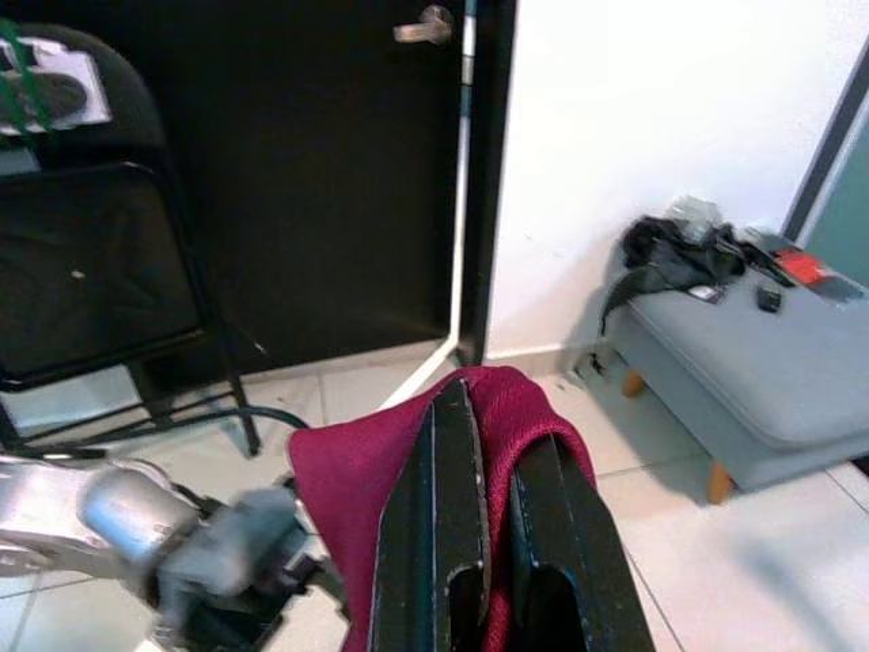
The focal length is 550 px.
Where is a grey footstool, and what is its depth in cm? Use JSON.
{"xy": [767, 387], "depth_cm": 93.6}
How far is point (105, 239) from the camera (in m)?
0.959
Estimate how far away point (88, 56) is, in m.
0.852
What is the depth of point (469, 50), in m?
1.115
